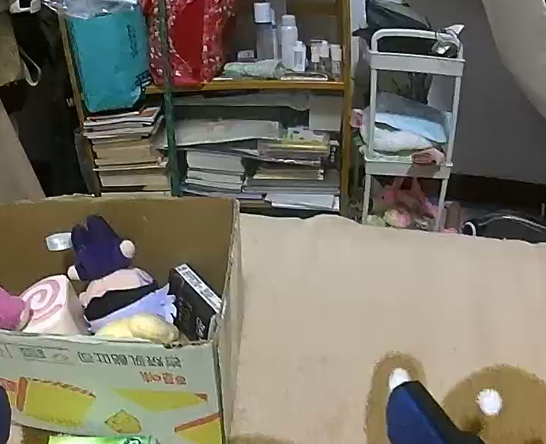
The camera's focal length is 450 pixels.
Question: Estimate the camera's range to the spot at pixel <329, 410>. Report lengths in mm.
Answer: 300

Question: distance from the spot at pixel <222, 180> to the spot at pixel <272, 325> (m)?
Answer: 0.828

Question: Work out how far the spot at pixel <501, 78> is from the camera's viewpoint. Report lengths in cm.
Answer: 118.6

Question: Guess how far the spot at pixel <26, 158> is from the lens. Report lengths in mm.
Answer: 1040

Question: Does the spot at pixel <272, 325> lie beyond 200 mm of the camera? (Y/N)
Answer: Y

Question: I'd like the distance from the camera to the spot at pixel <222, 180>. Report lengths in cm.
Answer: 116.6

